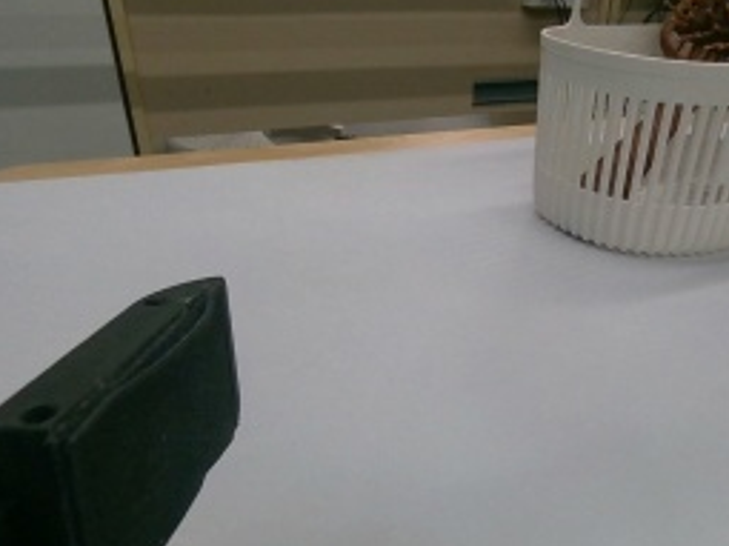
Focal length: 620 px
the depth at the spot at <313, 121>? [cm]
roughly 151.3cm
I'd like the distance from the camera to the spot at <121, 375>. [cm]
roughly 7.2cm
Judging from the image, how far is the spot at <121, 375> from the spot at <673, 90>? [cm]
roughly 26.8cm
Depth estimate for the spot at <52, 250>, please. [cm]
roughly 33.3cm
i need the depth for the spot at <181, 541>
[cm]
roughly 17.9cm
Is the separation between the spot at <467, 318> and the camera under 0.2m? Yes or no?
no
